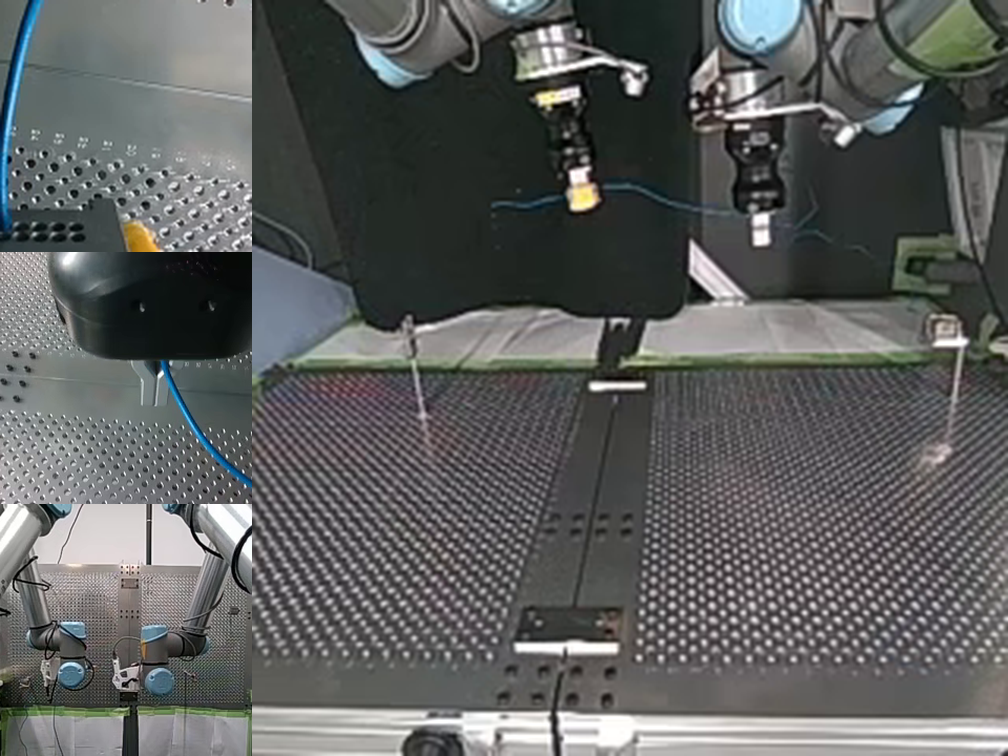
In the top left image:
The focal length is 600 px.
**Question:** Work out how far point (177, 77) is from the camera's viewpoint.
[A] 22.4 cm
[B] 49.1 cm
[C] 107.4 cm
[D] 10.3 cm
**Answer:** [B]

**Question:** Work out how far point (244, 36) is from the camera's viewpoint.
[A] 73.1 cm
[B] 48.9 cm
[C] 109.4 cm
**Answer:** [B]

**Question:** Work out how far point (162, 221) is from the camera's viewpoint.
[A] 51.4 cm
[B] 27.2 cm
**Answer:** [A]

